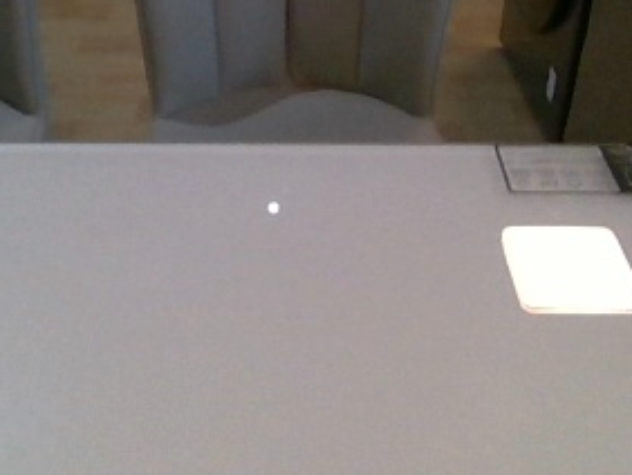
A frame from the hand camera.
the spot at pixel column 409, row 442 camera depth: 542 millimeters
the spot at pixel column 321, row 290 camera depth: 654 millimeters
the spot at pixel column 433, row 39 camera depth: 1235 millimeters
